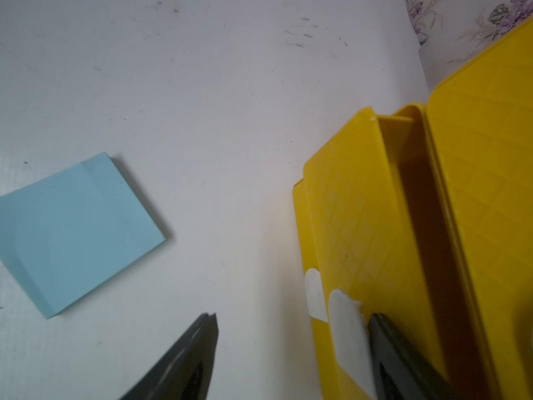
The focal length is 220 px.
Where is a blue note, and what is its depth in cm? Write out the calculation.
Location: (68, 229)
Opposite edges: (35, 182), (103, 281)
Apparent span = √((103 - 35)² + (281 - 182)²) = 120 px
True span ≈ 7.9 cm
Distance from the camera = focal length × true span / apparent span = 220 × 7.9 / 120 = 14.5 cm
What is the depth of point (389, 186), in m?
0.091
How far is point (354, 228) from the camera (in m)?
0.109
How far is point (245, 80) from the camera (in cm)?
24.3
